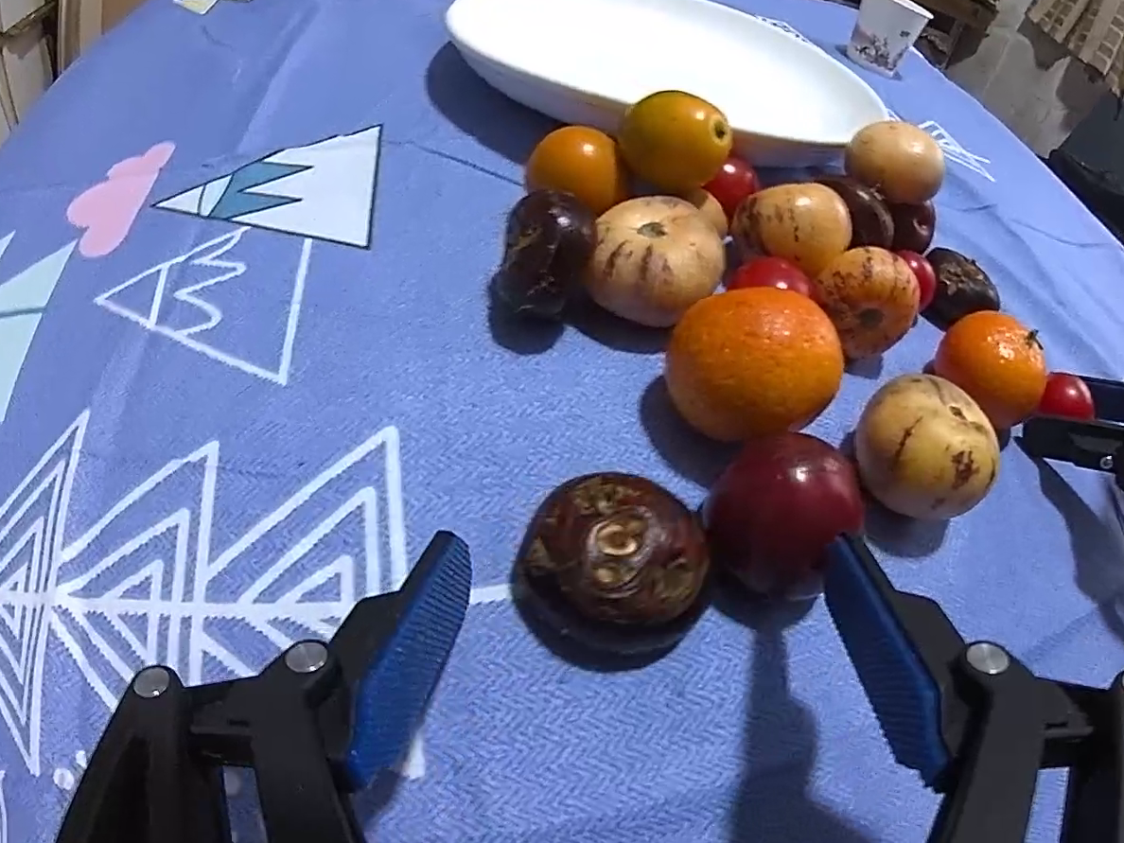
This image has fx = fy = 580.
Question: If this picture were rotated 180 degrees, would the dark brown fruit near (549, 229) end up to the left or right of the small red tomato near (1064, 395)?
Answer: right

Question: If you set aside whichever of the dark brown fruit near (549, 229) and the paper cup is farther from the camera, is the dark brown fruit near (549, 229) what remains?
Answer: yes

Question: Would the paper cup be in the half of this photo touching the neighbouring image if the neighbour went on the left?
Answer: no

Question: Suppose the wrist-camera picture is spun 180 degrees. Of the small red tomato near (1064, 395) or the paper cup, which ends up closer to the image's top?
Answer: the small red tomato

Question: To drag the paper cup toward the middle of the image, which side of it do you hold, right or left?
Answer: left

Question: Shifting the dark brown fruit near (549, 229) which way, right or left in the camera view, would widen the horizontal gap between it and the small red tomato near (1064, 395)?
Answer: left

